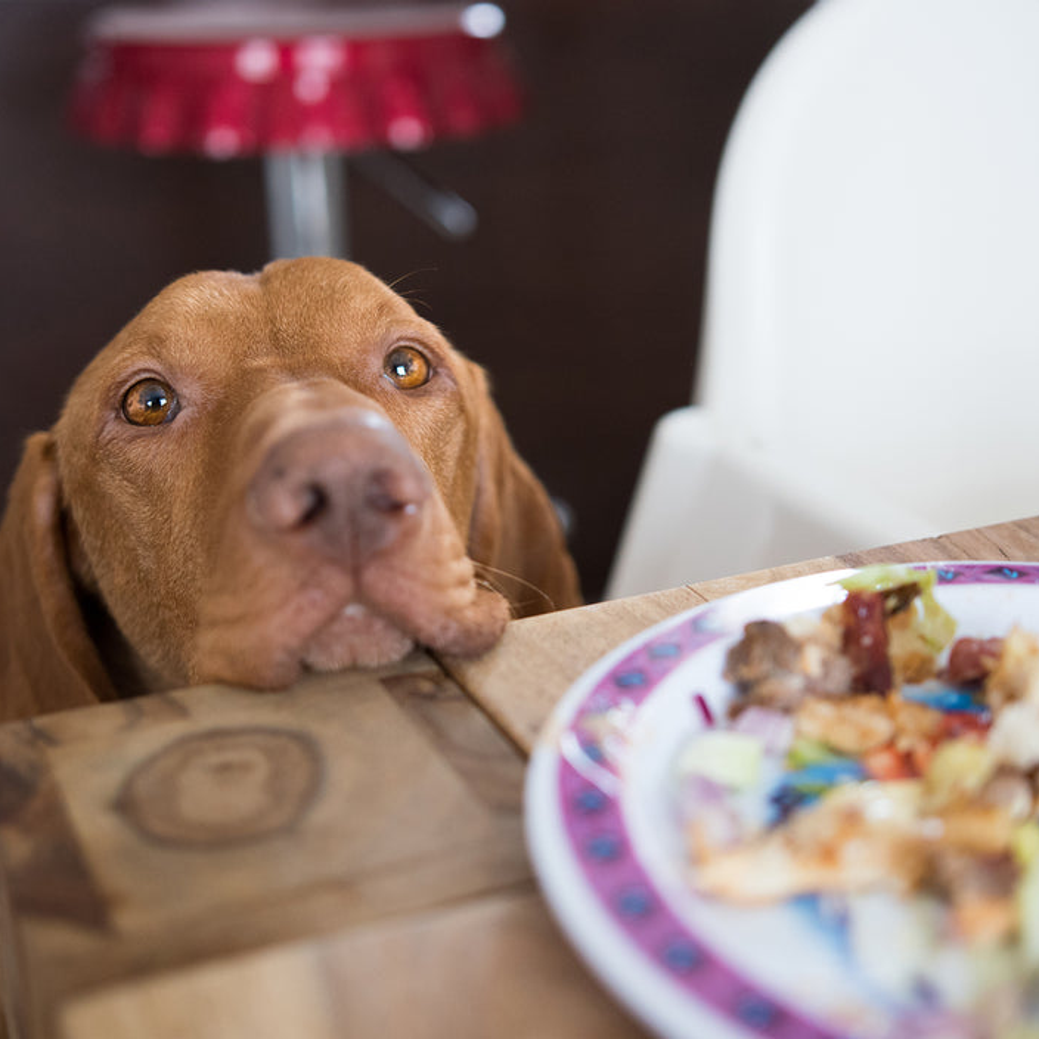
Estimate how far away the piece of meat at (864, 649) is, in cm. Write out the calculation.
Edge pixels: (861, 590), (870, 693)
True size ≈ 2.6 cm
Size in the image = √((870 − 861)² + (693 − 590)²) = 103 px
Focal length ≈ 1790 px
Depth = focal length × true size / size in the image = 1790 × 2.6 / 103 = 45.2 cm
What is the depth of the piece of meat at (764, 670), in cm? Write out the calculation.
Edge pixels: (764, 620), (764, 707)
True size ≈ 2.1 cm
Size in the image = 707 − 620 = 87 px
Depth = focal length × true size / size in the image = 1790 × 2.1 / 87 = 43.2 cm
